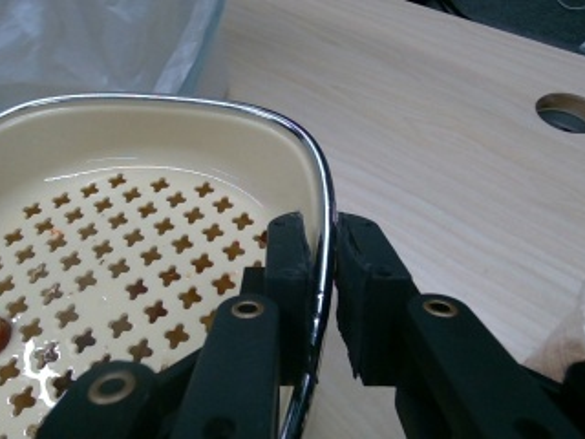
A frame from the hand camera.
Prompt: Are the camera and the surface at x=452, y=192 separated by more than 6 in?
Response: Yes.

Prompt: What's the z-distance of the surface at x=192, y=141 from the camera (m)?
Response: 0.198

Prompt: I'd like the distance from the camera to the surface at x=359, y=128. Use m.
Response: 0.315

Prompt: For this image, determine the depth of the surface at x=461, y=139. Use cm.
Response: 30.2

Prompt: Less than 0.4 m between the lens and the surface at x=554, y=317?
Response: Yes.

